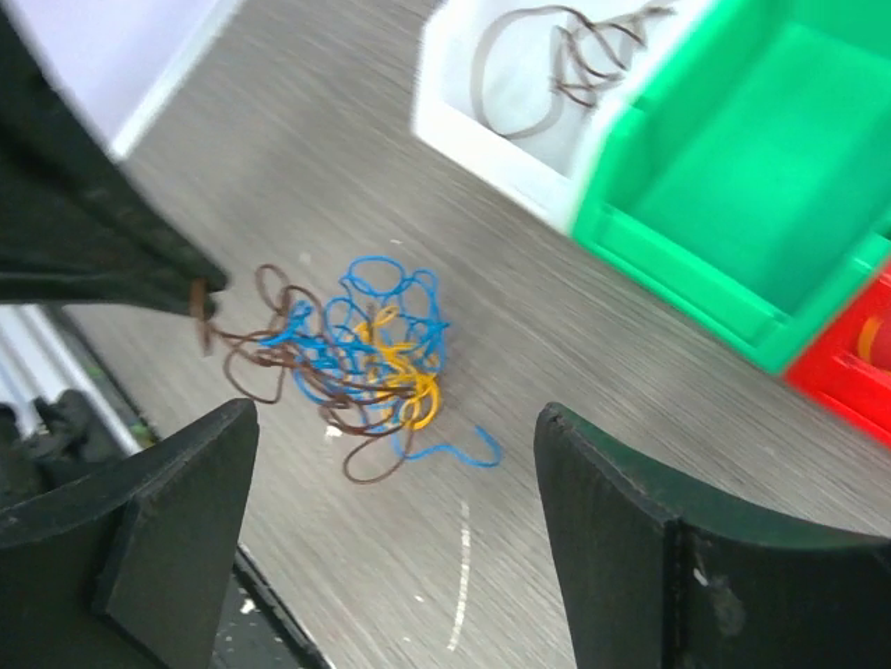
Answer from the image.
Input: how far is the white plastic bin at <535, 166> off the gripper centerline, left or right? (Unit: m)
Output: 0.074 meters right.
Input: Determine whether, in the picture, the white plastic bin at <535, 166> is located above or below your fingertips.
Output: Above.
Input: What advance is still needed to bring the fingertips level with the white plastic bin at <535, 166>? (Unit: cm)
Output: 19.6 centimeters.
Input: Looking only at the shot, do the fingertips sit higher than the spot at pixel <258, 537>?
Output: Yes.
